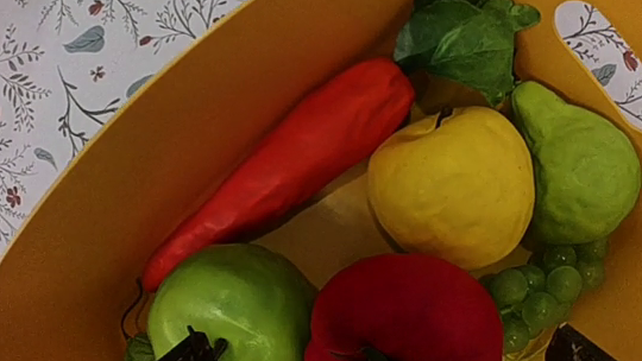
**To drag a cursor across this photo from the yellow fruit at column 451, row 185 to the green apple, which way would you move the mouse, right or left?**
Left

**Loading items starting from the right side of the image, is the yellow fruit at column 451, row 185 loaded before or after the green apple?**
Before

